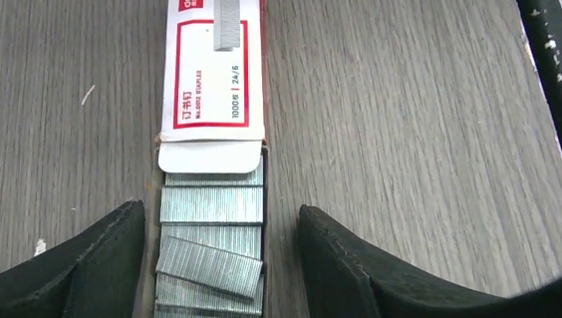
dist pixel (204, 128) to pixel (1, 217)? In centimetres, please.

Approx. 8.7 centimetres.

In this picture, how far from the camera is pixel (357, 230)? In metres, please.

Approx. 0.156 metres.

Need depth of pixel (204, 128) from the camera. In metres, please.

Approx. 0.146 metres.

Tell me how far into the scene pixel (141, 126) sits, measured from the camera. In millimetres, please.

Approx. 165 millimetres.

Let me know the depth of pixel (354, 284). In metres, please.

Approx. 0.086 metres.

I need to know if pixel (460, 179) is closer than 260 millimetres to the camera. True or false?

True.

